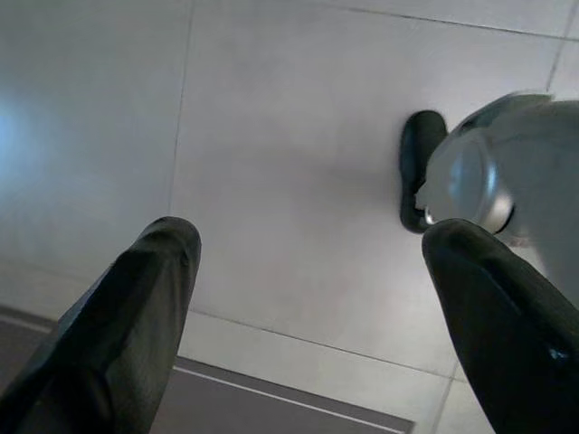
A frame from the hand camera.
how about the spot at pixel <180, 136>, is it farther than 1 metre from the camera
=> No.
Please tell me the depth of the spot at pixel <313, 63> as seen from the camera. Answer in a sentence.
=> The spot at pixel <313, 63> sits about 0.573 metres away.
Seen from the camera, which is farther off, the spot at pixel <452, 97> or the spot at pixel <289, 388>? Answer in a sentence.
=> The spot at pixel <289, 388> is farther.
which is nearer, the spot at pixel <367, 245> or the spot at pixel <191, 243>
Answer in a sentence.
=> That's the spot at pixel <191, 243>.
What distance separates the spot at pixel <208, 30> from the camera? Answer in a sentence.
=> That's 0.596 metres.
need distance the spot at pixel <180, 136> to the spot at pixel <289, 388>
Tell me briefly.
=> Best guess: 0.505 metres.
